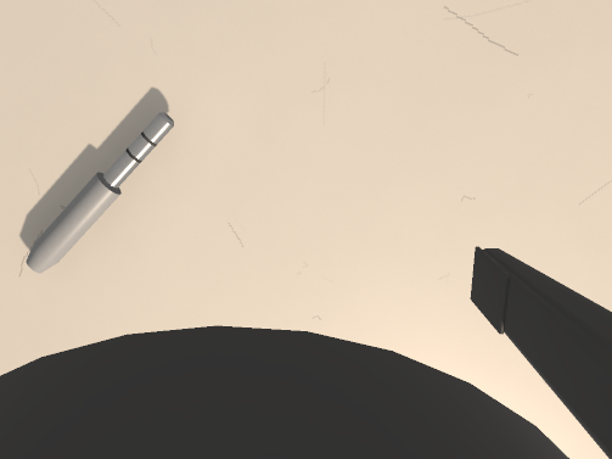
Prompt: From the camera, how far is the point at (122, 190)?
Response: about 25.0 centimeters

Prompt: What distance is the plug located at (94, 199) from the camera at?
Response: about 23.9 centimeters

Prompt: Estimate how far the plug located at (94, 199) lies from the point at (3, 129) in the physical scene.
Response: about 3.9 centimeters

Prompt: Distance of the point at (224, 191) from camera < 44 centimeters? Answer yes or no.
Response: yes

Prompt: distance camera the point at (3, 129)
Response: about 23.9 centimeters

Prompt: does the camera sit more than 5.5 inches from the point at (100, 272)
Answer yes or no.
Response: yes

